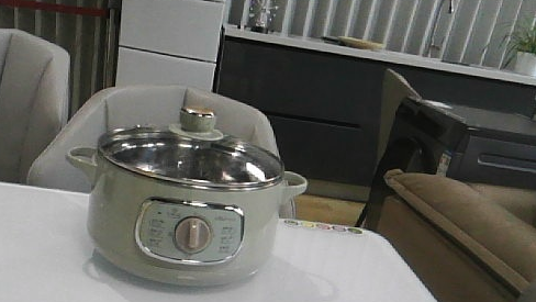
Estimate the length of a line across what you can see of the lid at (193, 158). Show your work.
True size ≈ 22.6 cm
Edges: (98, 149), (282, 168)
Size in the image = √((282 - 98)² + (168 - 149)²) = 185 px
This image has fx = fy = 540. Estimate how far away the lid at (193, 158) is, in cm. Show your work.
Distance from the camera = focal length × true size / size in the image = 540 × 22.6 / 185 = 66.0 cm
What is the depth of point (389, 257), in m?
0.847
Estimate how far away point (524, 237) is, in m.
1.222
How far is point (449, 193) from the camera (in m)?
1.495
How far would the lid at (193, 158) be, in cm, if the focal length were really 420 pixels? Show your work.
Distance from the camera = focal length × true size / size in the image = 420 × 22.6 / 185 = 51.3 cm
